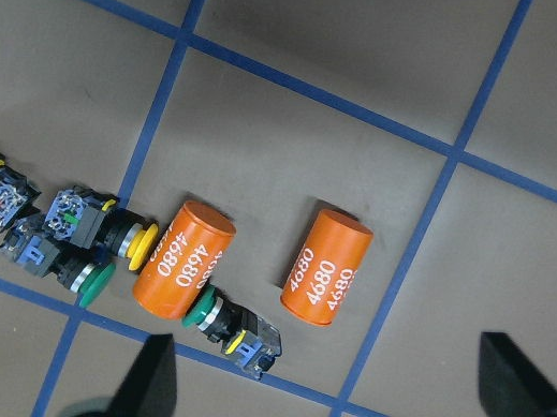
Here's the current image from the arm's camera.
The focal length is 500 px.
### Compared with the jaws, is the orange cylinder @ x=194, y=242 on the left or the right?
Left.

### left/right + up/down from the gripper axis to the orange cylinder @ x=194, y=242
8.4 cm left; 2.4 cm down.

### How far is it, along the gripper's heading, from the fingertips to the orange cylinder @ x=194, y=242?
19.8 cm.

